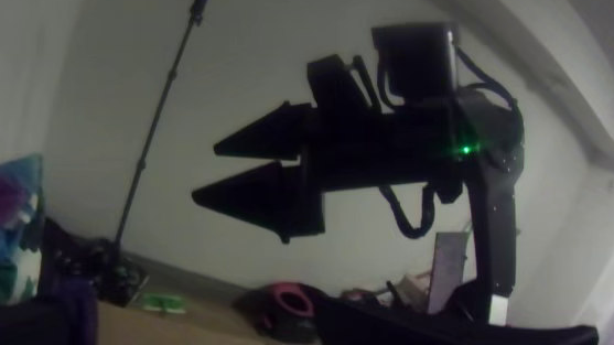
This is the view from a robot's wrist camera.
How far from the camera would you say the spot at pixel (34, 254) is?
About 14.7 in.
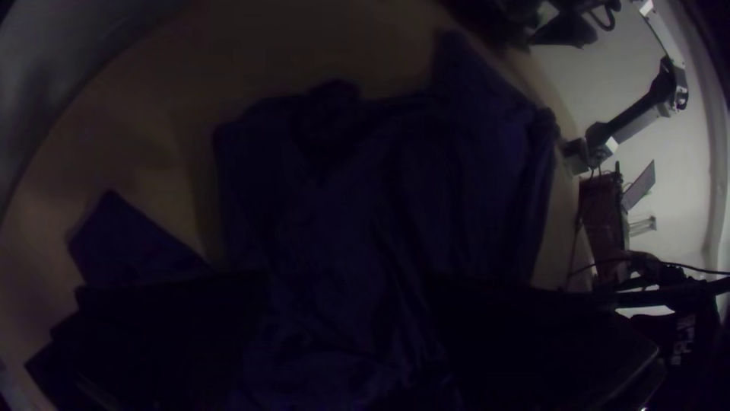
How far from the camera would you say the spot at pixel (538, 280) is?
About 13.2 in.
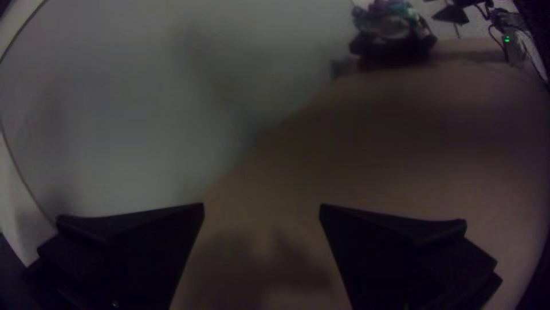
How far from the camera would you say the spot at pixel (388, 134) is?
About 10.9 in.
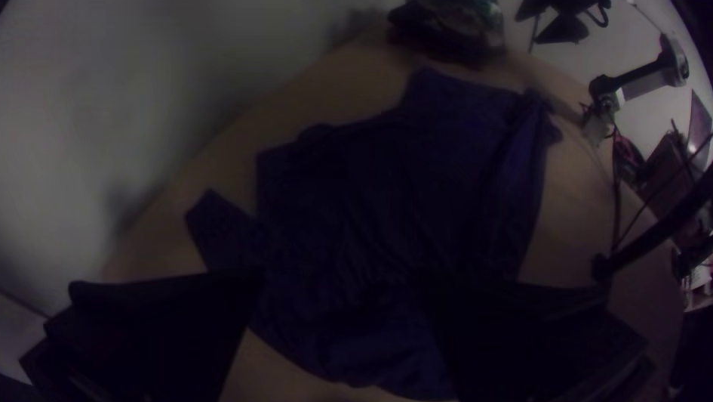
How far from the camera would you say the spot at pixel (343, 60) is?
About 23.4 in.
